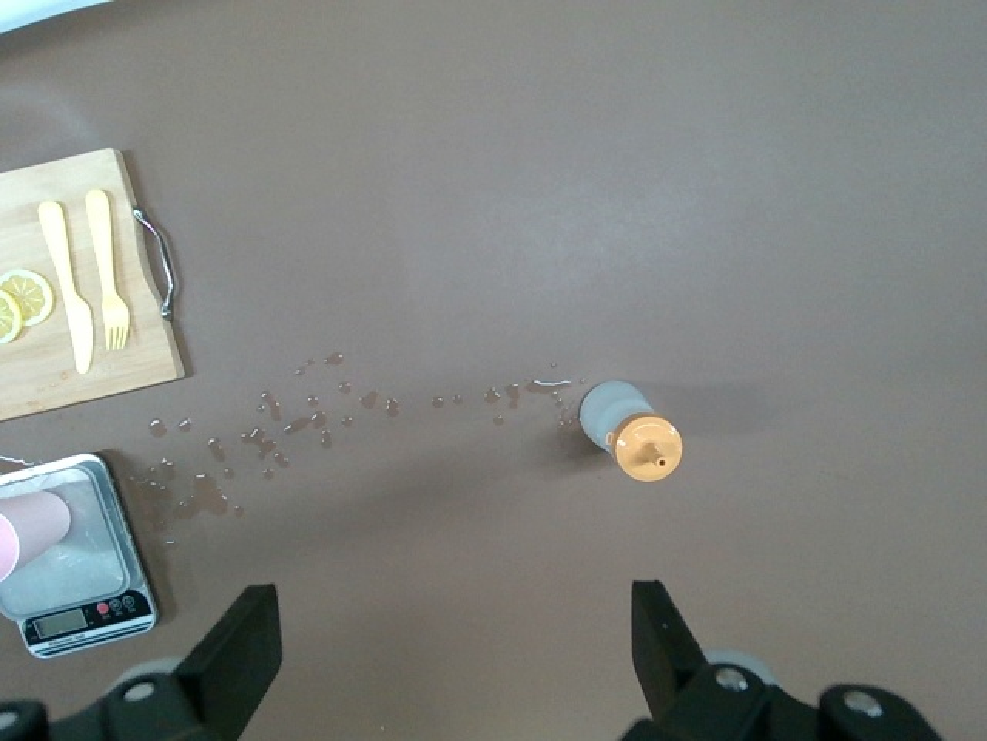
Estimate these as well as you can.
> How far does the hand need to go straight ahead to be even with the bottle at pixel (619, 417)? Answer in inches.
about 14.0 in
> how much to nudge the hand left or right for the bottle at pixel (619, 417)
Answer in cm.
12.0 cm to the right
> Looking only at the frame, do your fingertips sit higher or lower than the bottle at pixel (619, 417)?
lower
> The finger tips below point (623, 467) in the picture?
yes
